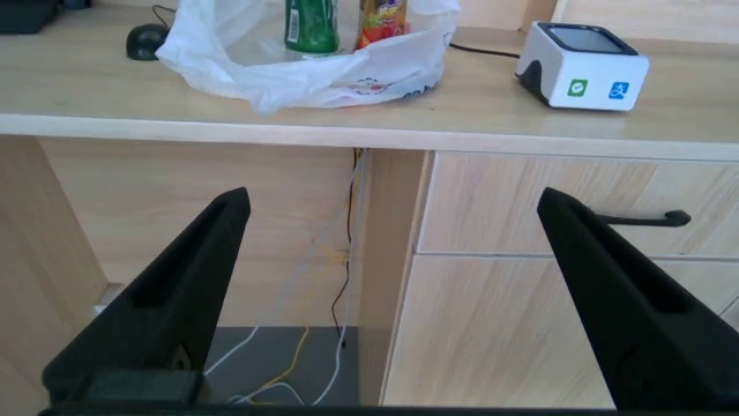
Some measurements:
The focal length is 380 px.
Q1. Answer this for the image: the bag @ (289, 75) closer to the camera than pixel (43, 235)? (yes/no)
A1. yes

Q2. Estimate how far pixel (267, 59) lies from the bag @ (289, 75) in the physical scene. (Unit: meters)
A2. roughly 0.187 meters

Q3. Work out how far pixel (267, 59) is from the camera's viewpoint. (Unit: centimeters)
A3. roughly 45.5 centimeters

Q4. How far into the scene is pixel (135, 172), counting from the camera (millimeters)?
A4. roughly 889 millimeters

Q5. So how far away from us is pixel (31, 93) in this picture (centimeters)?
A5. roughly 35.6 centimeters

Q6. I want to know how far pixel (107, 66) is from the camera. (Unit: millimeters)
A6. roughly 435 millimeters

